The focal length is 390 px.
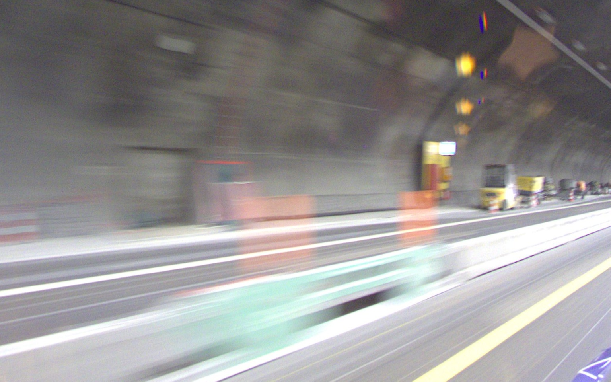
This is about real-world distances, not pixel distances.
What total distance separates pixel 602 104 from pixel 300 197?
28.6 meters

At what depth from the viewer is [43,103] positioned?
8.07 m

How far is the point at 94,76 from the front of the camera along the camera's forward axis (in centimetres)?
859

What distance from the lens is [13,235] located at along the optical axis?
7.40 m

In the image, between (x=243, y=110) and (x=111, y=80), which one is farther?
(x=243, y=110)

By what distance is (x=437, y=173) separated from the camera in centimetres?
1879

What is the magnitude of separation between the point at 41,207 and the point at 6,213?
69cm

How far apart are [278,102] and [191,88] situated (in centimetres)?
307

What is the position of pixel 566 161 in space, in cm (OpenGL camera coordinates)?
(2303, 253, -3691)

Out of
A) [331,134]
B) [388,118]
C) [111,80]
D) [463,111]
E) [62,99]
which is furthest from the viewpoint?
[463,111]

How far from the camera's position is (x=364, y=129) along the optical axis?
16.0m

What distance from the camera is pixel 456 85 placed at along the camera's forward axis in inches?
707

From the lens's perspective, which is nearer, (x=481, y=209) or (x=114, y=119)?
(x=114, y=119)

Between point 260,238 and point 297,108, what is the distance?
527cm

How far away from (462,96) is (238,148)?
12.3 metres

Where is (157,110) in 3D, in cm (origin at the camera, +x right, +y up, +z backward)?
(-384, 202, -989)

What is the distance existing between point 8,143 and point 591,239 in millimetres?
13536

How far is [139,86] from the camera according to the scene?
9334 mm

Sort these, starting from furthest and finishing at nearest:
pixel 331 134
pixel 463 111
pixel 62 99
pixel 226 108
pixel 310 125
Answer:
1. pixel 463 111
2. pixel 331 134
3. pixel 310 125
4. pixel 226 108
5. pixel 62 99

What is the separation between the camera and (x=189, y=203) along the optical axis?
11.1 metres

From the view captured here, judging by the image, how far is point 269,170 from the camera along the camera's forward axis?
12878 millimetres

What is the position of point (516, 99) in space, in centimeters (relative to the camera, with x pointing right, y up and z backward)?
(1164, 491, -2271)

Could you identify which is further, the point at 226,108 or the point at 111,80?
the point at 226,108
